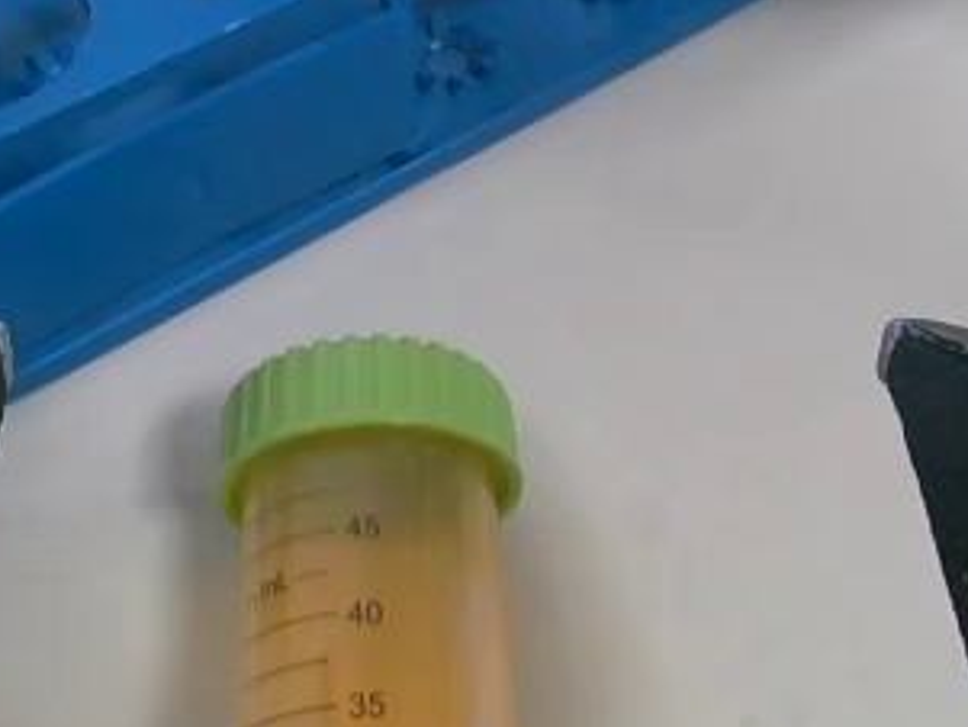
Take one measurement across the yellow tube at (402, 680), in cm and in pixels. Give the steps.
True size ≈ 2.7 cm
Edge pixels: (238, 682), (511, 679)
Apparent size = √((511 − 238)² + (682 − 679)²) = 273 px
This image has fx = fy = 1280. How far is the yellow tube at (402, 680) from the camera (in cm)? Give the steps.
Depth = focal length × true size ÷ apparent size = 1280 × 2.7 ÷ 273 = 12.7 cm
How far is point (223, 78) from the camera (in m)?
0.16
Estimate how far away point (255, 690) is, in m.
0.13
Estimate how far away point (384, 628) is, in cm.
12.6
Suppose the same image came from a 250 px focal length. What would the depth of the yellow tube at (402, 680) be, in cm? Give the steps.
Depth = focal length × true size ÷ apparent size = 250 × 2.7 ÷ 273 = 2.5 cm
